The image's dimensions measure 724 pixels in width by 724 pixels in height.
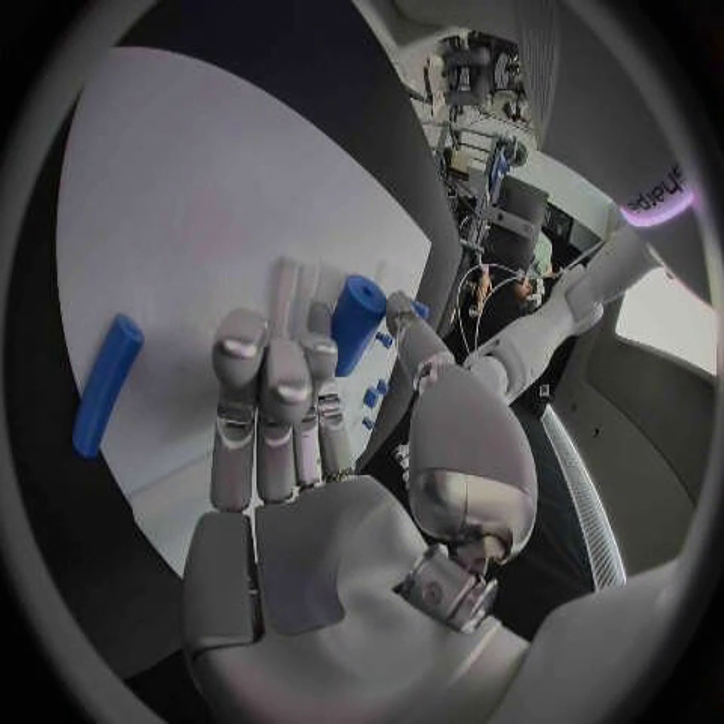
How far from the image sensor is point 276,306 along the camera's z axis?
119 millimetres

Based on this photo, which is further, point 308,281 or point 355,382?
point 355,382

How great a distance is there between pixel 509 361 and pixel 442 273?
227mm

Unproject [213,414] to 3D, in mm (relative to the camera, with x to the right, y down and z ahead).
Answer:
(-89, 27, 106)

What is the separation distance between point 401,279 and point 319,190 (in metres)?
0.168

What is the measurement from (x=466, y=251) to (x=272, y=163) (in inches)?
50.96

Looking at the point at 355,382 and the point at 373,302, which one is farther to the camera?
the point at 355,382

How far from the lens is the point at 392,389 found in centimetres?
46.4

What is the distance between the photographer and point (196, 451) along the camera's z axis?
0.101 m

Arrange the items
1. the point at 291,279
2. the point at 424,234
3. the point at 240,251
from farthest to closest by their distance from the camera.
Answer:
the point at 424,234 → the point at 291,279 → the point at 240,251

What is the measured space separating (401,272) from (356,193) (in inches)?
4.95

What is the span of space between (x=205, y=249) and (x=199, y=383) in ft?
0.189

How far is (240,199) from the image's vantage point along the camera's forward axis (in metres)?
0.076

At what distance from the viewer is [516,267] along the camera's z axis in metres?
0.973

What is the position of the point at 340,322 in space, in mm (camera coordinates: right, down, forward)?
(-13, -23, 152)

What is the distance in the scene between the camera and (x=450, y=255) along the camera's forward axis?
1.479 feet

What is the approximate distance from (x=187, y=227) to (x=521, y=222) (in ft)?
4.537

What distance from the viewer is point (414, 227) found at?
0.232 meters

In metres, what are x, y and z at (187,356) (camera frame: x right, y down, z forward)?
(-0.086, -0.002, 0.082)

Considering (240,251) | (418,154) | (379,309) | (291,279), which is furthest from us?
(418,154)

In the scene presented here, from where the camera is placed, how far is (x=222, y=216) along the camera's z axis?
7.3cm

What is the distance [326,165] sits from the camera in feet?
0.344

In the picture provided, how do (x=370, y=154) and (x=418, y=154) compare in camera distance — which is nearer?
(x=370, y=154)
